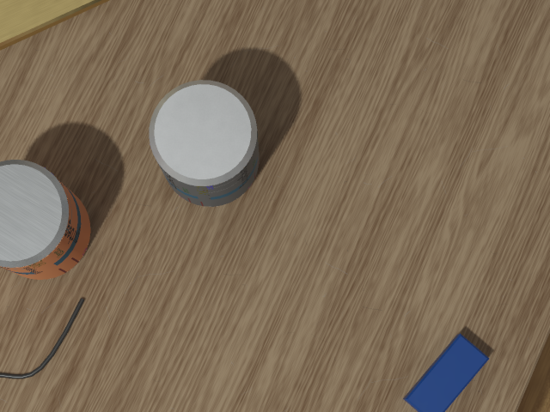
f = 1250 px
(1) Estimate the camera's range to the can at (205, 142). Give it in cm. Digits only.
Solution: 85.1
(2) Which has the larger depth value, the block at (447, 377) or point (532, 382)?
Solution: point (532, 382)
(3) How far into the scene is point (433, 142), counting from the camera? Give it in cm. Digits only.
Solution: 96.3
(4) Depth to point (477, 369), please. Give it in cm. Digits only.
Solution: 92.0
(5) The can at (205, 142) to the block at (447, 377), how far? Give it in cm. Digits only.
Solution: 25.1
